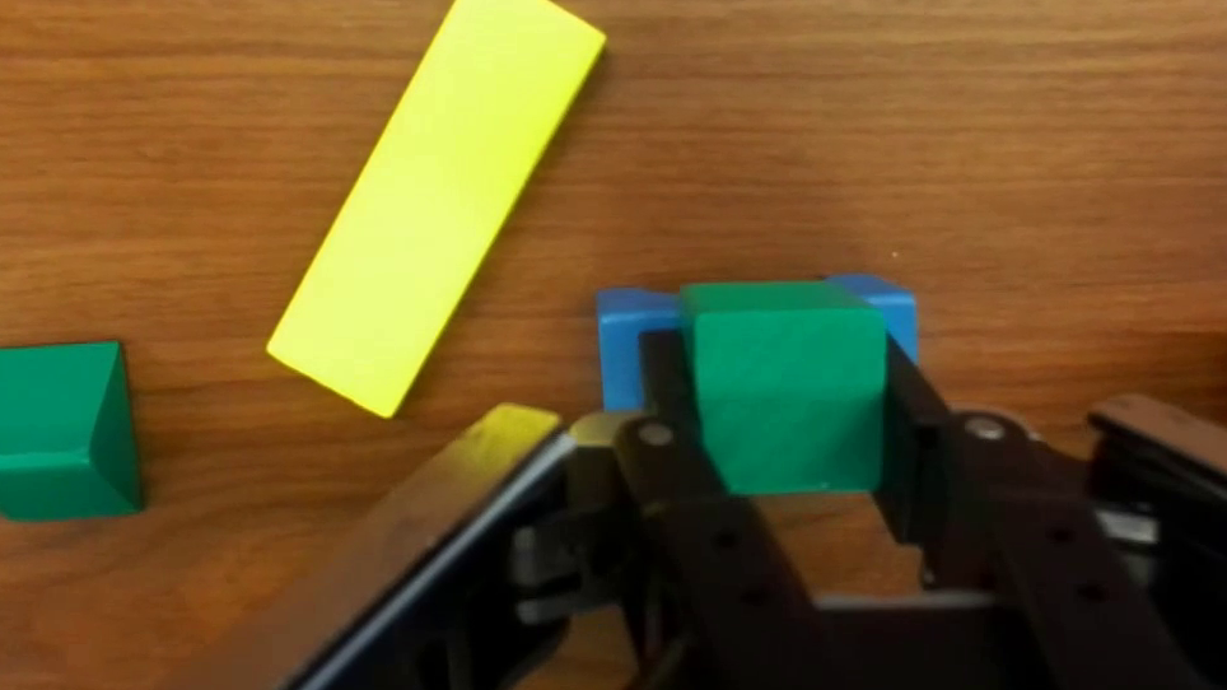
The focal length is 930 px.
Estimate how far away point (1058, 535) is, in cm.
9.8
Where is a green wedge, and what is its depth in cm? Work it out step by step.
Location: (46, 429)
Opposite edges: (37, 346), (48, 519)
Apparent span = √((48 − 37)² + (519 − 346)²) = 173 px
True span ≈ 3.8 cm
Depth = focal length × true span / apparent span = 930 × 3.8 / 173 = 20.4 cm
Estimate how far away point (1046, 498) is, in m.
0.104
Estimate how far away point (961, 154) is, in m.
0.202
